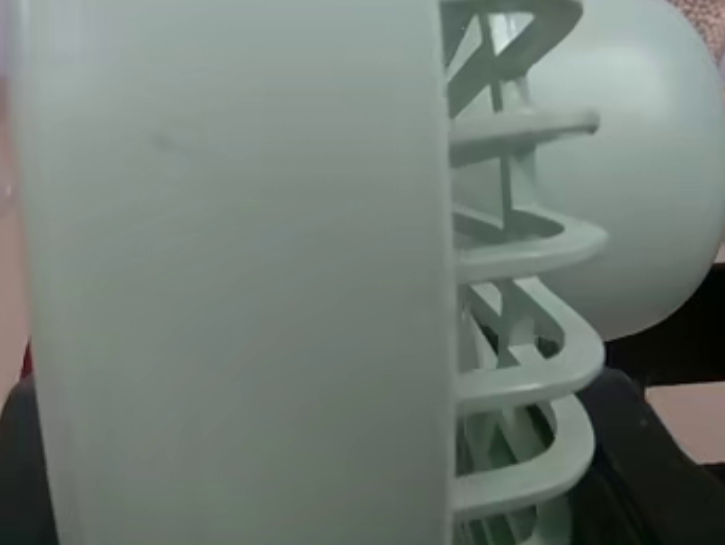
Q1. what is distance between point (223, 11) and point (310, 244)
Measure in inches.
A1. 0.7 inches

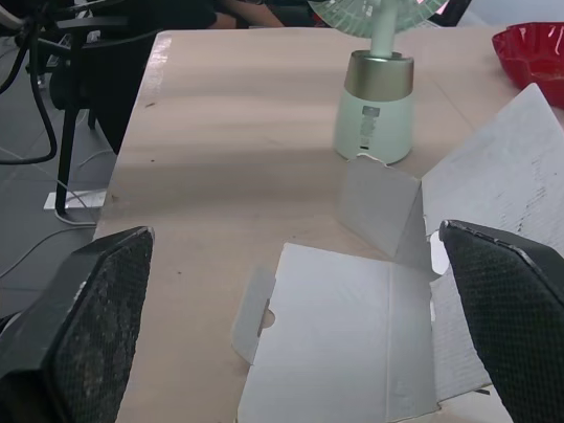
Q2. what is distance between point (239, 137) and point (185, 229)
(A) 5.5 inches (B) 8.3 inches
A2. A

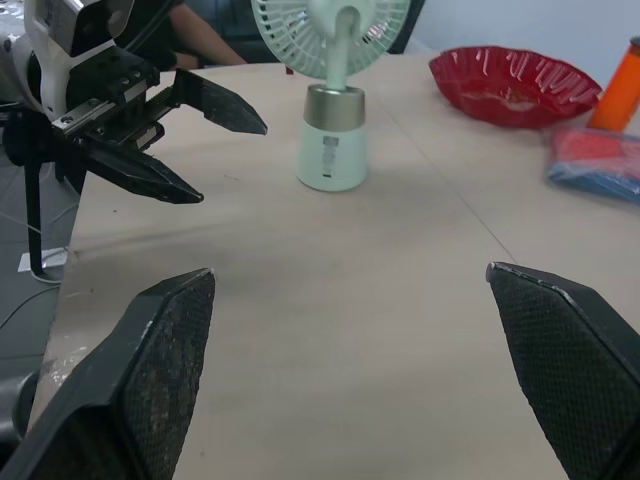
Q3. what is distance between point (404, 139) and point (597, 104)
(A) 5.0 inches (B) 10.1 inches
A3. B

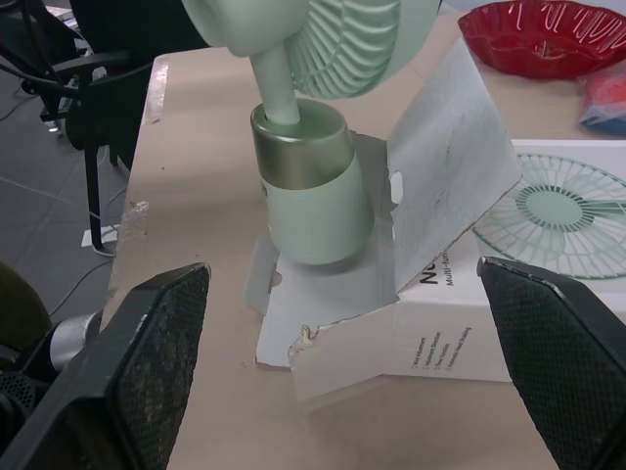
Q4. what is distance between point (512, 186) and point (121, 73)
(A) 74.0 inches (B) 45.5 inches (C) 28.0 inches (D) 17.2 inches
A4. B

